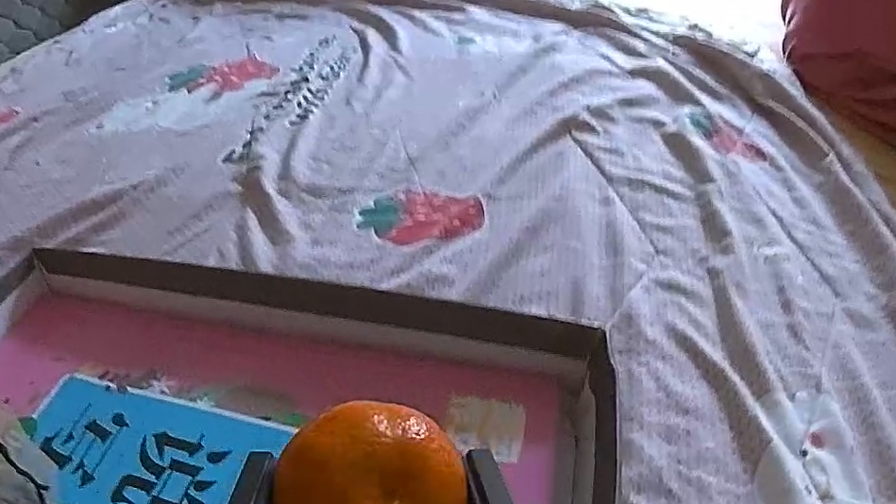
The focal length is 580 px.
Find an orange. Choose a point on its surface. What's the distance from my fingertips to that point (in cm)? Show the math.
Where the fingertips would meet: pixel (377, 479), depth: about 12.9 cm
Orange: pixel (370, 486), depth: about 10.0 cm
Ahead = object depth - fingertip depth = 10.0 - 12.9 = -2.9 cm
Right of the fingertips: about -0.2 cm
Down from the fingertips: about -0.7 cm
Distance = sqrt(ahead^2 + right^2 + down^2) = sqrt((-2.9)^2 + (-0.2)^2 + (-0.7)^2) = 3.0 cm
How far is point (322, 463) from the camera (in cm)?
10.3
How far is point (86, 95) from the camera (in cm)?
51.3
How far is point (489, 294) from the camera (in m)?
0.285
